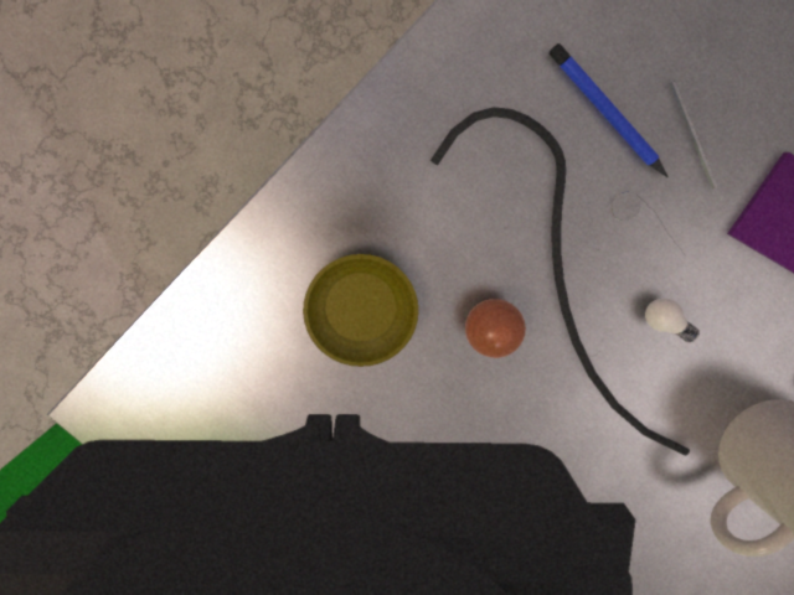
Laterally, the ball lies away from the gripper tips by 0.090 metres to the right.
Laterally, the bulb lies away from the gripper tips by 0.209 metres to the right.
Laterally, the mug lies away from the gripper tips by 0.272 metres to the right.
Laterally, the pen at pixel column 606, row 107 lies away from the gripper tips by 0.159 metres to the right.
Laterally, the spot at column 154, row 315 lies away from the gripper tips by 0.144 metres to the left.
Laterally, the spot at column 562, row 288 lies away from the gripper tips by 0.142 metres to the right.
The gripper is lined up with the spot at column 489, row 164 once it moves 0.088 metres to the right and 0.066 metres up.
